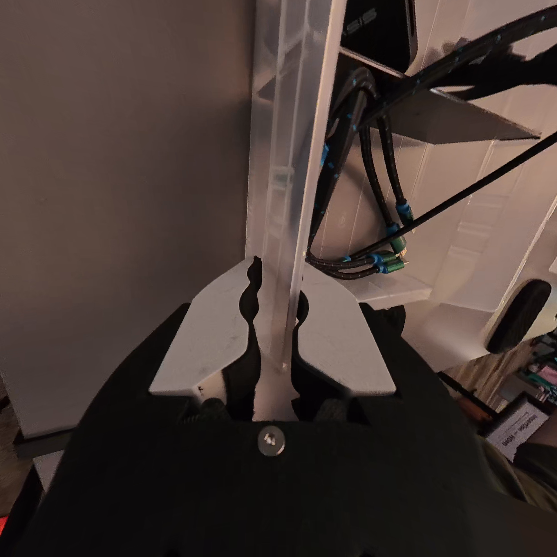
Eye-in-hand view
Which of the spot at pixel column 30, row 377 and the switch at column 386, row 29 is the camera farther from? Probably the spot at pixel column 30, row 377.
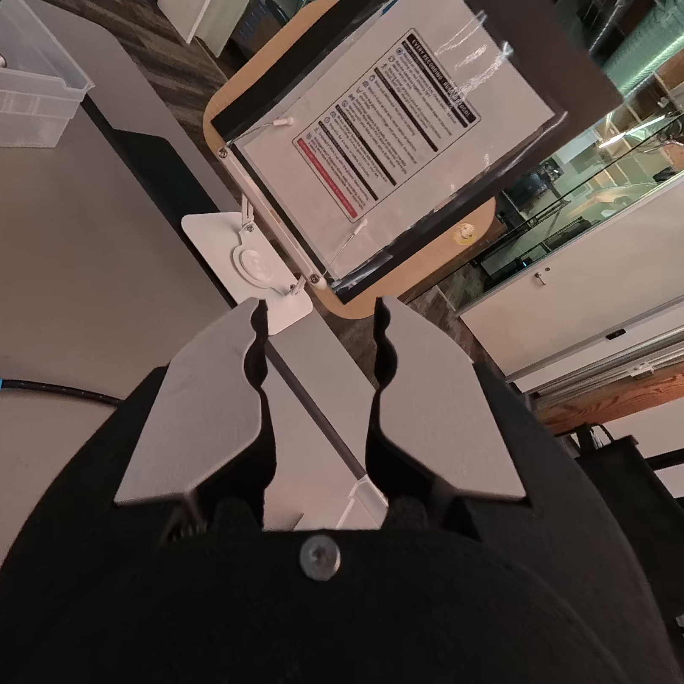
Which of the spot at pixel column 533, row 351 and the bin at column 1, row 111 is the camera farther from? Probably the spot at pixel column 533, row 351.
